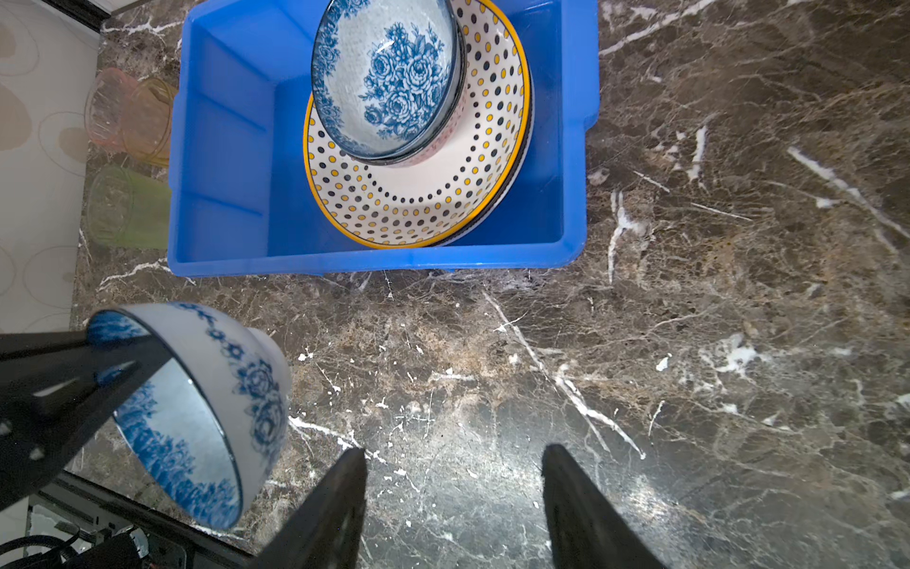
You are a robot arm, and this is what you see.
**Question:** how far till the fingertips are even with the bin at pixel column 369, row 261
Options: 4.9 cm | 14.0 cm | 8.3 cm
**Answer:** 14.0 cm

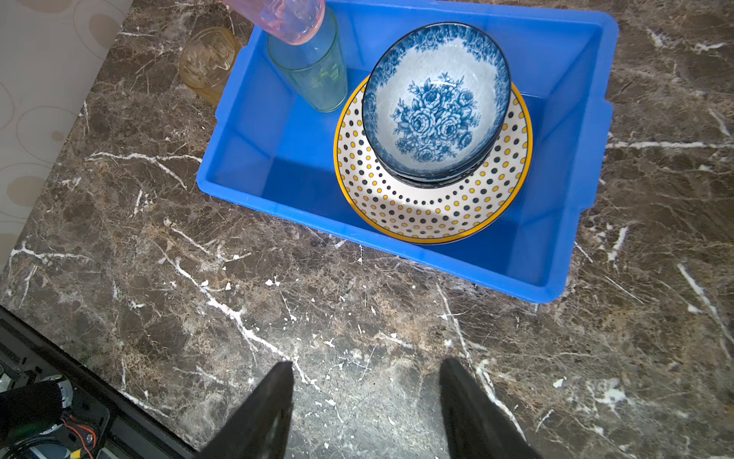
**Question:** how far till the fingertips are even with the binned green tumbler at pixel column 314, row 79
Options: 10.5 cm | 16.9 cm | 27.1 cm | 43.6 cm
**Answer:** 27.1 cm

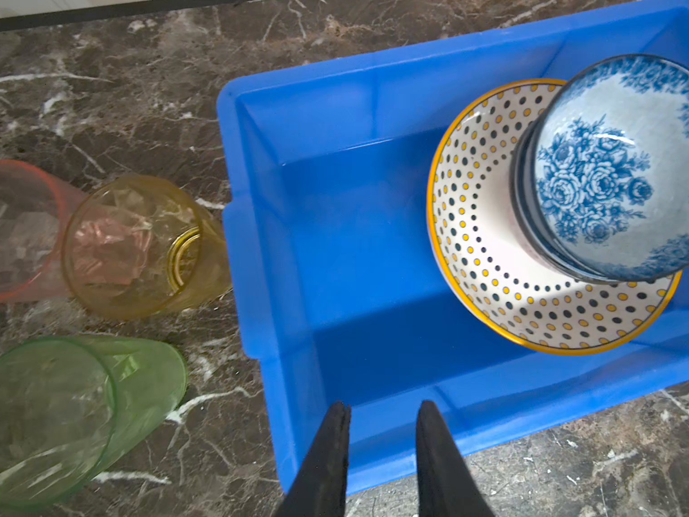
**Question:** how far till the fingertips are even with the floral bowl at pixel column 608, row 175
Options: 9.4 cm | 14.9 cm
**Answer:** 14.9 cm

